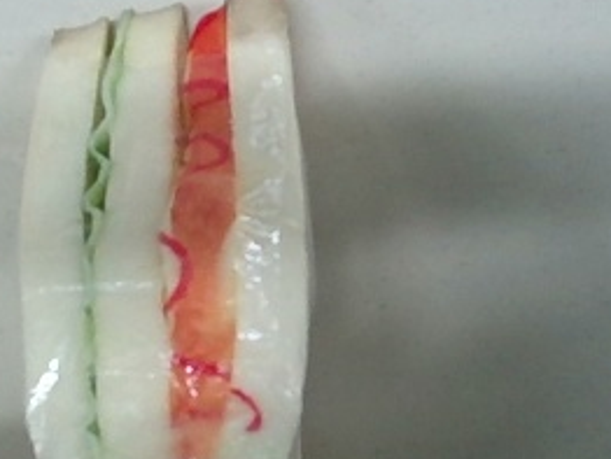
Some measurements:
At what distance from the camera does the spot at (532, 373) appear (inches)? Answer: 8.5 inches
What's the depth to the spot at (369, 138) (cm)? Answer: 19.8 centimetres
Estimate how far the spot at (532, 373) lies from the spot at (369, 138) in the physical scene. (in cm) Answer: 6.8 centimetres
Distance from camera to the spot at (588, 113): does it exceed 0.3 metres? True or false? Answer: False
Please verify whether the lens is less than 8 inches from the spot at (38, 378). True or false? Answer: True
